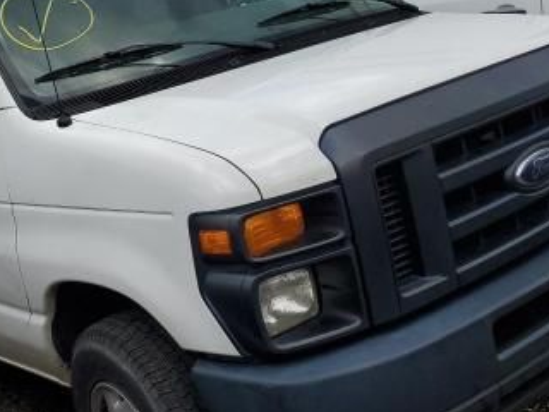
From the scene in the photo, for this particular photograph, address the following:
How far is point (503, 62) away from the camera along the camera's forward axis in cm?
264

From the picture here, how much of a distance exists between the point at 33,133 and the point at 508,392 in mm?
1545

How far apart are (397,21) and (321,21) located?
30cm

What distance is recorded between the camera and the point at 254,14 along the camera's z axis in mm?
3252

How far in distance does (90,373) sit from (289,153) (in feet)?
3.28

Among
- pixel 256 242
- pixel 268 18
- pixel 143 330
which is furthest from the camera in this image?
pixel 268 18

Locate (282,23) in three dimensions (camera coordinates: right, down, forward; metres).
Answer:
(0.03, -0.64, 3.23)

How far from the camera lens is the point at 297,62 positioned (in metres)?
2.85

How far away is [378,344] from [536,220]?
0.66m

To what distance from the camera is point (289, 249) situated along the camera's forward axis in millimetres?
2212

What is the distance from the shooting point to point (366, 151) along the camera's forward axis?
2249mm

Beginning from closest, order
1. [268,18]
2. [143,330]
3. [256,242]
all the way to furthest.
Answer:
[256,242], [143,330], [268,18]

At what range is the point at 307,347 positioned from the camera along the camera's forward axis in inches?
88.0

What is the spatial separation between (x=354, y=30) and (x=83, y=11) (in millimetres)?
952

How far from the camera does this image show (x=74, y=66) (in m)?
2.93

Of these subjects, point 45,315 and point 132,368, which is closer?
point 132,368

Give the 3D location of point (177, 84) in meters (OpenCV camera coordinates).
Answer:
(-0.30, -0.38, 2.81)

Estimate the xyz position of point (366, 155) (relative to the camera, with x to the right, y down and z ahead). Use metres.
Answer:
(0.22, -0.12, 2.25)

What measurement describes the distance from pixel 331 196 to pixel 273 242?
180mm

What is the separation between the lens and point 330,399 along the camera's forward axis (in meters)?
2.18

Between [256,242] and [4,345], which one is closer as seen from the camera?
[256,242]

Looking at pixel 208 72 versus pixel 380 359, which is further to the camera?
pixel 208 72

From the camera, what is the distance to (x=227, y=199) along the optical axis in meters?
2.18
